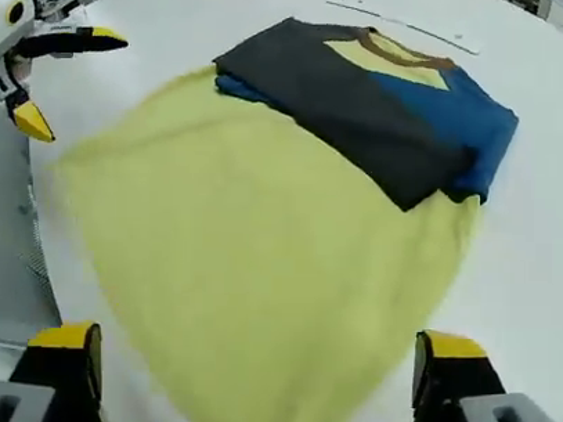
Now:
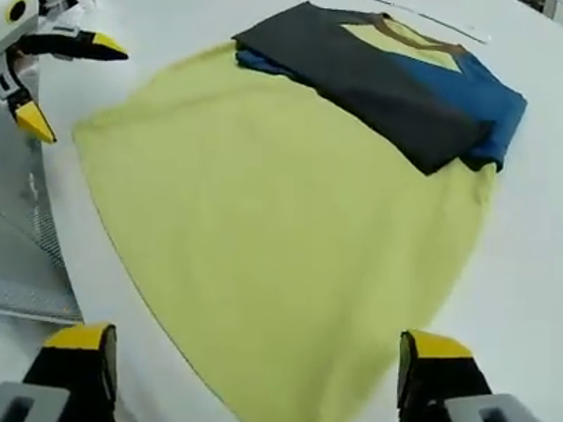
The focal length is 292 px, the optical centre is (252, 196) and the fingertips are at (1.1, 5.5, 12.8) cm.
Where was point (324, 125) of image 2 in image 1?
[301, 157]
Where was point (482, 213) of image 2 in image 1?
[461, 249]
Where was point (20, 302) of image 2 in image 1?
[18, 336]
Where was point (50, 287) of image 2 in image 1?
[42, 316]
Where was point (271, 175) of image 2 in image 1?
[245, 213]
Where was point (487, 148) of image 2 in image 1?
[471, 178]
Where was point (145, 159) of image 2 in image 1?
[126, 194]
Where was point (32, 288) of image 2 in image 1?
[28, 322]
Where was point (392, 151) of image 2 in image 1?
[369, 185]
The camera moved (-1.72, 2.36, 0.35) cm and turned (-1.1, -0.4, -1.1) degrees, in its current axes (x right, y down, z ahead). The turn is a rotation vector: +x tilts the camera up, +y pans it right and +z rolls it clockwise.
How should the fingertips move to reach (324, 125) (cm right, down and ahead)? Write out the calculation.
In image 1: (301, 157)
Lens distortion: too large to triangulate
Depth by eye ≈ 22.8 cm
Right of the camera ≈ 5.8 cm
Down from the camera ≈ -5.8 cm
Offset = (right, down, depth) − fingertips = (5.8, -5.8, 22.8) − (1.1, 5.5, 12.8) = (4.7, -11.3, 10.0) cm
Between the fingers? no
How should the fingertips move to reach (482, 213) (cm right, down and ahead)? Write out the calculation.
In image 1: (461, 249)
Lens distortion: too large to triangulate
Depth by eye ≈ 15.8 cm
Right of the camera ≈ 16.0 cm
Down from the camera ≈ 1.2 cm
Offset = (right, down, depth) − fingertips = (16.0, 1.2, 15.8) − (1.1, 5.5, 12.8) = (14.9, -4.3, 3.0) cm
Between the fingers? no
